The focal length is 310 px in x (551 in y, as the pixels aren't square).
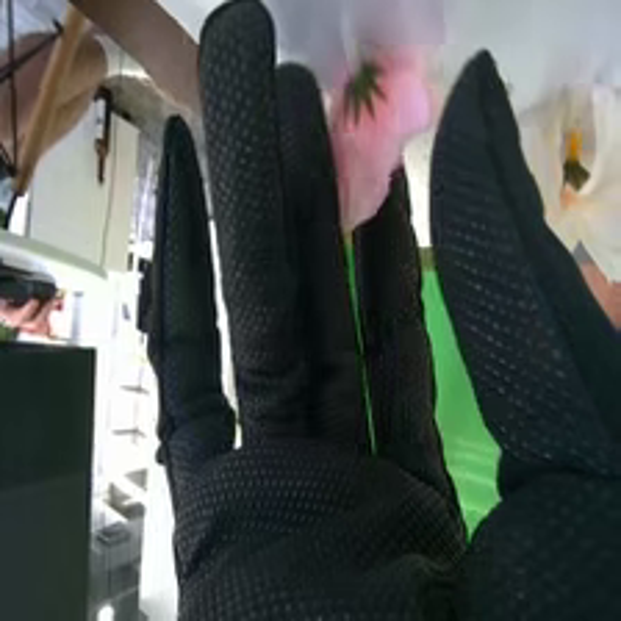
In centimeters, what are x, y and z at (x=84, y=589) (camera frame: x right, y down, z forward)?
(-53.8, 37.1, 72.9)

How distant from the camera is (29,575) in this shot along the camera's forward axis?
2.089ft

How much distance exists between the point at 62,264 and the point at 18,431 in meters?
0.247

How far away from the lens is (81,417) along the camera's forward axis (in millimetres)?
742

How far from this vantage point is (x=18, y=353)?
25.14 inches

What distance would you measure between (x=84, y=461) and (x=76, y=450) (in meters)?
0.026

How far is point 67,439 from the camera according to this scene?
0.713 m

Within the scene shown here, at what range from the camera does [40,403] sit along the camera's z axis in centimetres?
66.8

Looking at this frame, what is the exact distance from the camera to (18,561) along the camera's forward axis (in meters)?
0.622

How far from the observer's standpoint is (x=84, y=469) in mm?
743

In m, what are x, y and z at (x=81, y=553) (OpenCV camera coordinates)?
(-0.542, 0.323, 0.726)

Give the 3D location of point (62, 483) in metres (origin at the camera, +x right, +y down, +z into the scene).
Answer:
(-0.565, 0.222, 0.698)

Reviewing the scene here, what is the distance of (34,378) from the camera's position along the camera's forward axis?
66.2 cm

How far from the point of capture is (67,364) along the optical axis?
0.722 metres
